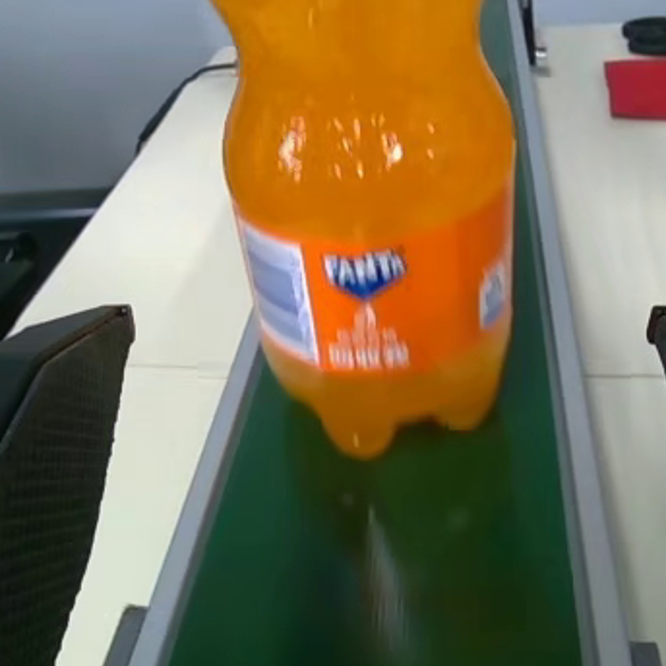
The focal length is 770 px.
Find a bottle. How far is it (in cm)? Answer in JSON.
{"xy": [372, 184], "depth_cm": 14.8}
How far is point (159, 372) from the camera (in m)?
0.332
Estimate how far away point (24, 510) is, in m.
0.067
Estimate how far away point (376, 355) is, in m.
0.163
